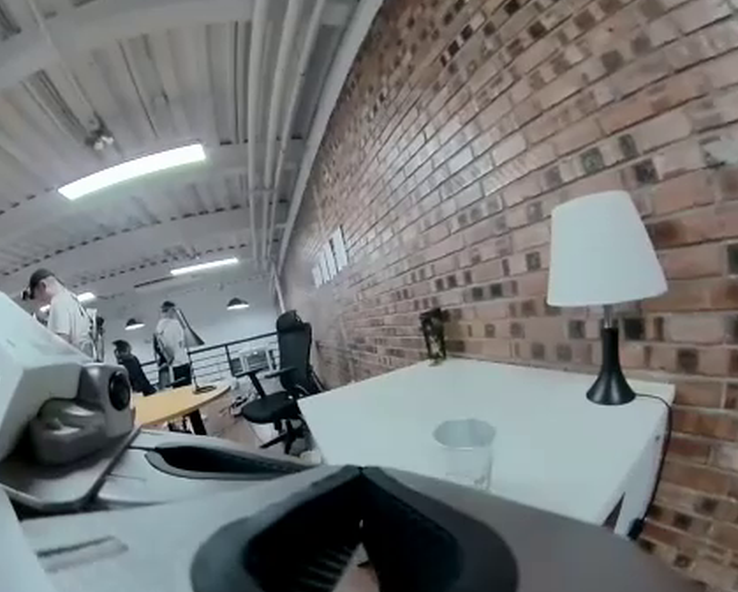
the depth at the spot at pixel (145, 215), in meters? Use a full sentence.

The depth of the spot at pixel (145, 215) is 3.2 m.

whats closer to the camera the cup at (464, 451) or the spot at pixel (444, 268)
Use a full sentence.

Checking the cup at (464, 451) against the spot at pixel (444, 268), the one with less depth is the cup at (464, 451).

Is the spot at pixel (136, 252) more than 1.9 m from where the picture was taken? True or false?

true

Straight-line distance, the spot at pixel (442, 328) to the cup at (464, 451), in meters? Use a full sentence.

A straight line from the spot at pixel (442, 328) to the cup at (464, 451) would be 0.8 m long.

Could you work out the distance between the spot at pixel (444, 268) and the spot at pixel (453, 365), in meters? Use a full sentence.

Measured point to point, the spot at pixel (444, 268) and the spot at pixel (453, 365) are 0.4 m apart.

